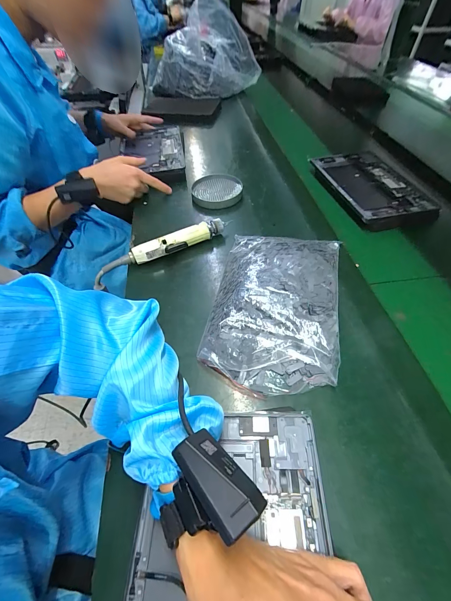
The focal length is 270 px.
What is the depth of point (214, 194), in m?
0.602
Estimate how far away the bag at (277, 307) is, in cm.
39.9
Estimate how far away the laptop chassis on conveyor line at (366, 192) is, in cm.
60.7
